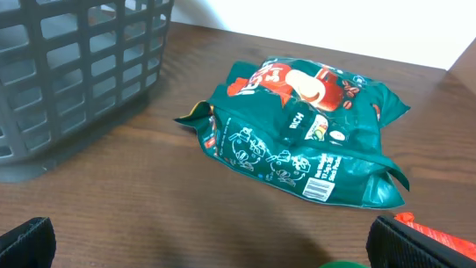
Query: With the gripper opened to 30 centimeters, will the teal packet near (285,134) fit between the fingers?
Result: yep
